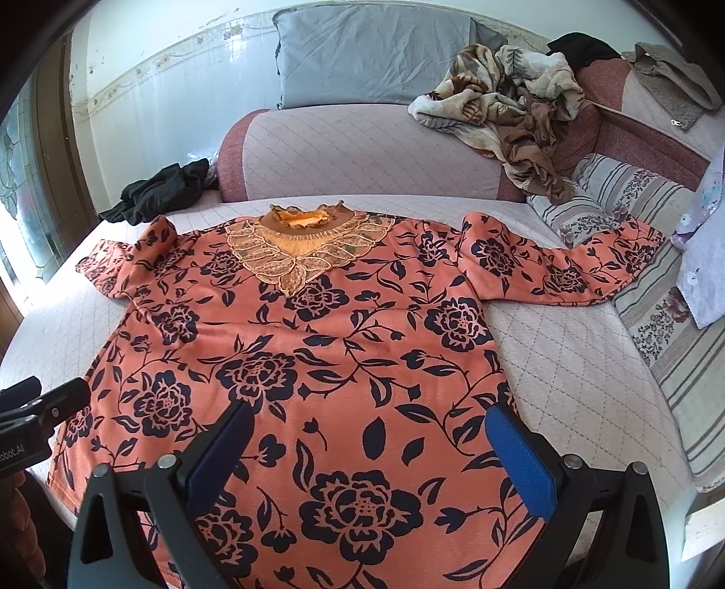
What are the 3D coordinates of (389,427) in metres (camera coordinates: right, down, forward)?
(0.017, 0.084, 0.202)

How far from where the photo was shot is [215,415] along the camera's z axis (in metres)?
0.203

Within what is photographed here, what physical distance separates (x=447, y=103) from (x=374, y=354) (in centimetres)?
58.1

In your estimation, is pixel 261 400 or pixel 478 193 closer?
pixel 261 400

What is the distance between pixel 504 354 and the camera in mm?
262

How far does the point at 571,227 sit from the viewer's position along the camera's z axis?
430mm

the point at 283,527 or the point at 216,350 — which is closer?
the point at 283,527

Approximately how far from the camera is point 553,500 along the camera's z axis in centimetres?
5.1

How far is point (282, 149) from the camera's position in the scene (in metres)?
0.546

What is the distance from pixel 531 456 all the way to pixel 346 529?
5.49 inches

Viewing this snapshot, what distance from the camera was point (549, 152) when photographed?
1.506 ft

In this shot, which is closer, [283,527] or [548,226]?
[283,527]

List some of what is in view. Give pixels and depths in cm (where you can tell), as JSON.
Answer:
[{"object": "padded headboard", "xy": [363, 154], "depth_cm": 55.9}, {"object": "striped pillow", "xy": [635, 200]}, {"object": "grey pillow", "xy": [372, 55]}, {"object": "brown patterned blanket", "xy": [508, 104], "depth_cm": 47.7}]

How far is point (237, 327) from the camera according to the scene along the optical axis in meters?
0.269

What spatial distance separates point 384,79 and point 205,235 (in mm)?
591

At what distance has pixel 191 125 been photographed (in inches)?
28.50

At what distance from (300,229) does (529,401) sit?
39.7 centimetres

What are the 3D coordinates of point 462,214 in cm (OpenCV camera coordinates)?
(18.7, -20.3, 50.2)
